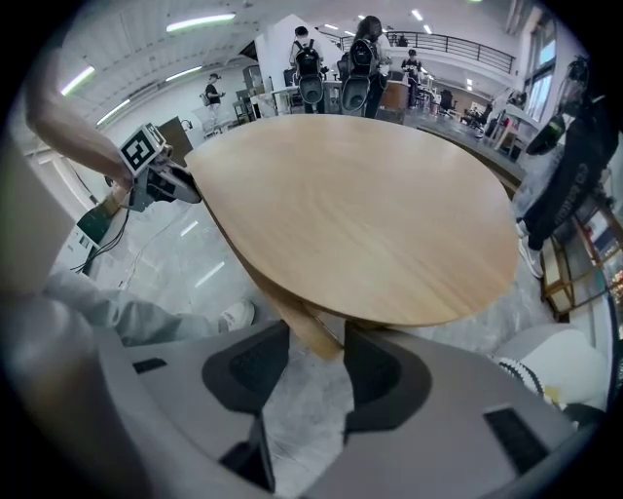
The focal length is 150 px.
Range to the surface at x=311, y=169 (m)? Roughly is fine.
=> 0.15 m
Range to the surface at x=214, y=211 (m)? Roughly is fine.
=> 0.13 m
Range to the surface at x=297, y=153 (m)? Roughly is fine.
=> 0.19 m
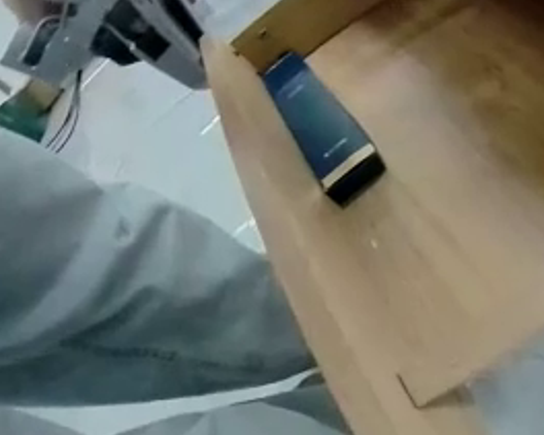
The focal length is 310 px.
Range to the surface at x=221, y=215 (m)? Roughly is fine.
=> 0.86 m
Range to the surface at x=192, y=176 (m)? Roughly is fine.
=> 1.03 m
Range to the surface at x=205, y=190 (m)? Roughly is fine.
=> 0.95 m
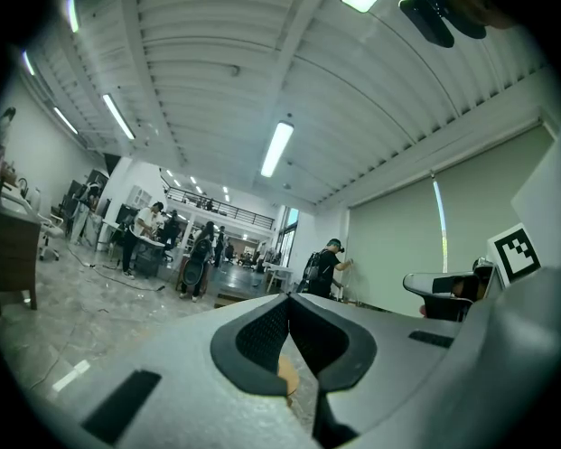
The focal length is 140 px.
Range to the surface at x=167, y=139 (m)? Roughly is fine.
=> 2.03 m
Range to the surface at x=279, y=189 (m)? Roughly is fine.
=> 3.44 m
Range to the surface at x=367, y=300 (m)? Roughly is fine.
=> 1.78 m
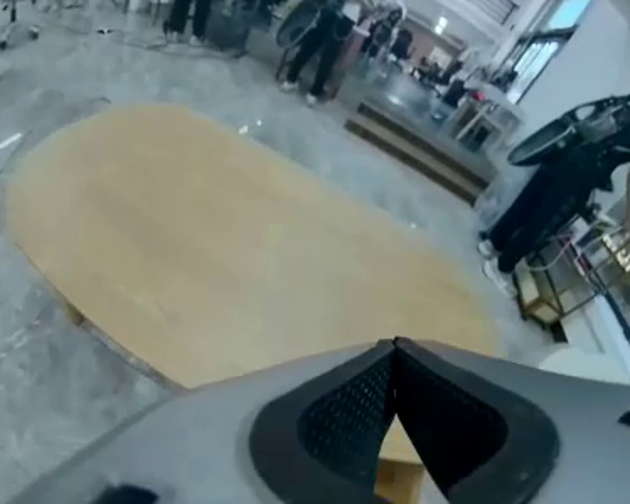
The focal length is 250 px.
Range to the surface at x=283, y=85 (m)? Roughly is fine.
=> 2.03 m
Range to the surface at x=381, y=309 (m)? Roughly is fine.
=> 0.43 m
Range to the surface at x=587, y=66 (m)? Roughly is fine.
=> 1.28 m
